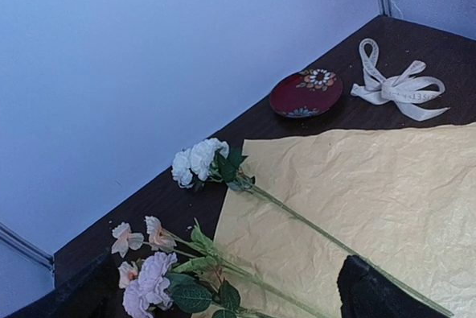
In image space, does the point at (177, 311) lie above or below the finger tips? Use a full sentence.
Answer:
In the image, the point at (177, 311) is below the finger tips.
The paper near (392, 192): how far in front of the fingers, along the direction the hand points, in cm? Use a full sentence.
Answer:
The forward distance from the fingertips along the gripper's pointing direction to the paper near (392, 192) is 19.7 centimeters.
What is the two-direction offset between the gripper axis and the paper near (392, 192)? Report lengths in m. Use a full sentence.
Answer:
In gripper coordinates, pointing the fingers straight at the paper near (392, 192) calls for a shift of 0.227 meters right and 0.118 meters down.
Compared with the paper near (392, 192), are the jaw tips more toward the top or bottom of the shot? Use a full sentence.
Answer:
The jaw tips are nearer the bottom of the shot than the paper near (392, 192).
